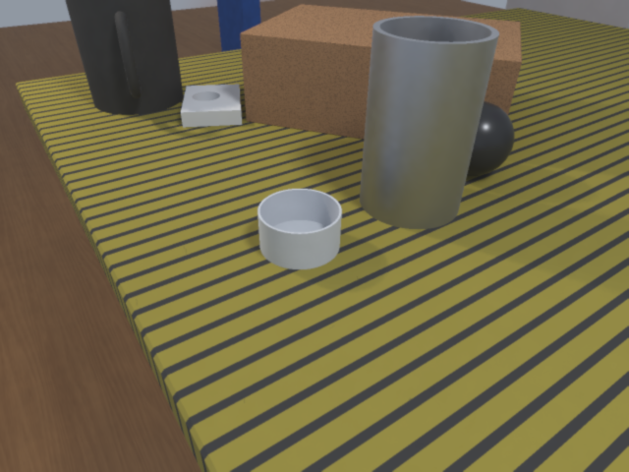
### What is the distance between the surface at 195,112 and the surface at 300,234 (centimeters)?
24

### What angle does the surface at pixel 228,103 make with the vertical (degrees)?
90

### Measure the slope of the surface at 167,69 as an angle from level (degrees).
89

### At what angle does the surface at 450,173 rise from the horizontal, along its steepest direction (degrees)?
90

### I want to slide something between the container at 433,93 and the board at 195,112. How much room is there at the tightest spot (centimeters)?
16

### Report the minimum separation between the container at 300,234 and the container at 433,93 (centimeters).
3

